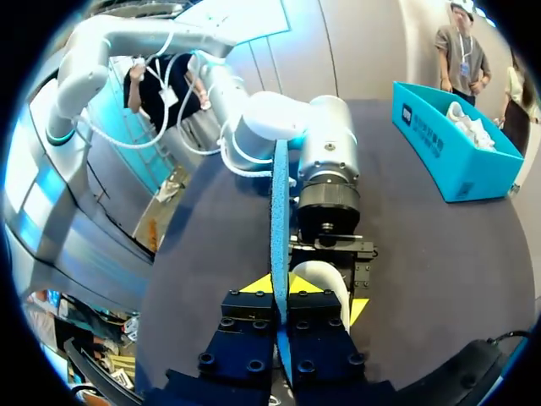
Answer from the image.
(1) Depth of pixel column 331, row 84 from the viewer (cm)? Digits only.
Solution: 138.8
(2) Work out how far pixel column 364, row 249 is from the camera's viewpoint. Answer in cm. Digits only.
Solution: 19.6
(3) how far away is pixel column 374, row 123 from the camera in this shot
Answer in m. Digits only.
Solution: 0.468
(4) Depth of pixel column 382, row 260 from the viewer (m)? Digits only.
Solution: 0.231
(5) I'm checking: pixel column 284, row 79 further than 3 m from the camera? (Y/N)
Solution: N.
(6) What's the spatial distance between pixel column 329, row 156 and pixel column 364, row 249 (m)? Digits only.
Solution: 0.131
